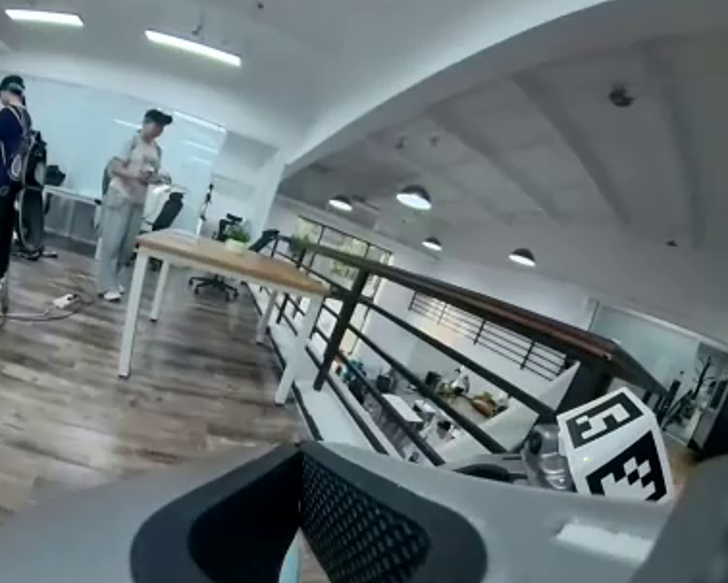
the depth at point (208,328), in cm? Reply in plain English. The estimated depth of point (208,328) from the camera is 229.6cm.
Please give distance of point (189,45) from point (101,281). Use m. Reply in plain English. The Euclidean distance from point (189,45) to point (101,281) measures 2.994m.
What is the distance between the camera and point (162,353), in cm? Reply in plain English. Point (162,353) appears at a camera distance of 157.7cm.
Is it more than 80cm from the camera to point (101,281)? yep
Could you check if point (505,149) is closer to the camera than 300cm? nope
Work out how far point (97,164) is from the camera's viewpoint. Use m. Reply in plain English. The distance between the lens and point (97,164) is 3.042m.
